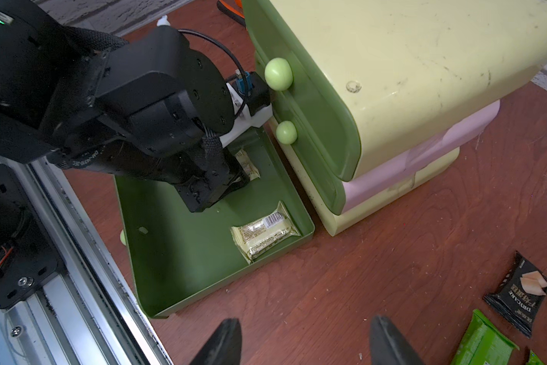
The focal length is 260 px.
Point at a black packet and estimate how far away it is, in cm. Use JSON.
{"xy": [517, 300], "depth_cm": 31.1}
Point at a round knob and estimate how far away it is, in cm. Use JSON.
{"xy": [279, 78], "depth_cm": 20.5}
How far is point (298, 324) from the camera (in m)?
0.305
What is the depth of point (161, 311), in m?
0.262
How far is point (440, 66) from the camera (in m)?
0.168
